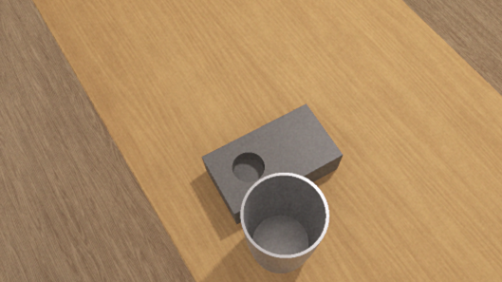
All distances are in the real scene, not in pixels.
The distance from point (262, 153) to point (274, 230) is 10 centimeters.
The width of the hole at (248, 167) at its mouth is 4 centimeters.
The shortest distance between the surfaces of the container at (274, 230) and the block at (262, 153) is 1 centimeter.
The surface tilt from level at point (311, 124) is 0 degrees.
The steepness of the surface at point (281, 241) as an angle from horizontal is 0 degrees.
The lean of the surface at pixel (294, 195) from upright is 2 degrees.
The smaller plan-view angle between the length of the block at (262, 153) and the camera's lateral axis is 29 degrees.
